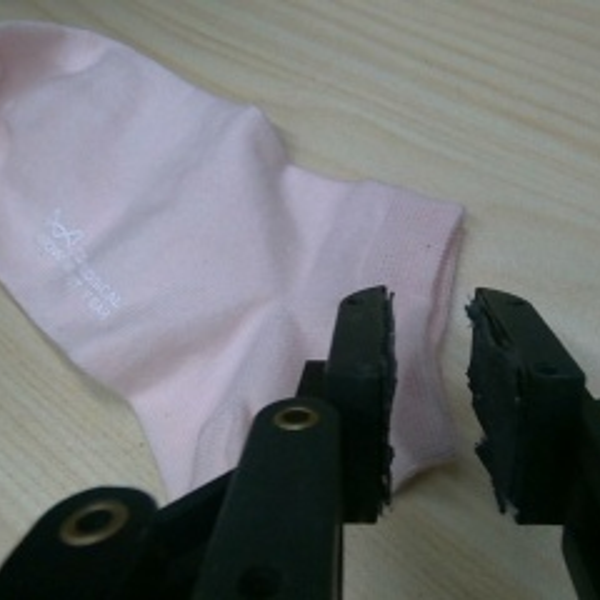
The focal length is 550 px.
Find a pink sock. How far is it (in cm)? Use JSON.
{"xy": [176, 251], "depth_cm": 13.8}
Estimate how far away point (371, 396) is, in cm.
7.3
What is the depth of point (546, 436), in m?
0.073
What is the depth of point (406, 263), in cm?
13.5
